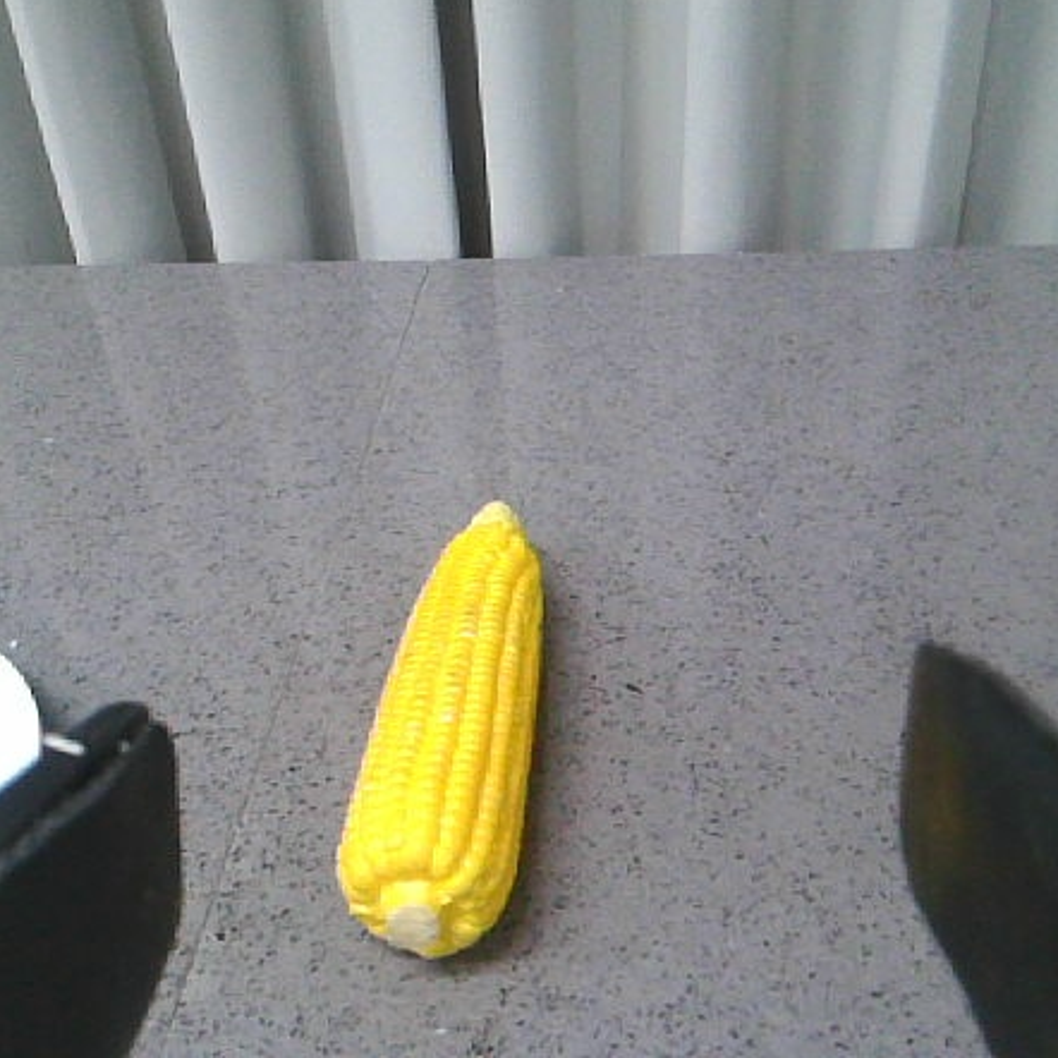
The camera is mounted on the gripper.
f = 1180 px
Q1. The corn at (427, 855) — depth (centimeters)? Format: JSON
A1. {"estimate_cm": 31}

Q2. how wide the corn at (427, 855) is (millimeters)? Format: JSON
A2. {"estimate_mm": 46}

